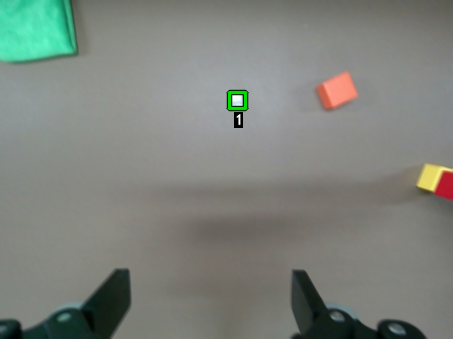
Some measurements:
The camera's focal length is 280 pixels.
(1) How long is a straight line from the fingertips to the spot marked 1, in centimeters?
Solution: 44.1 centimeters
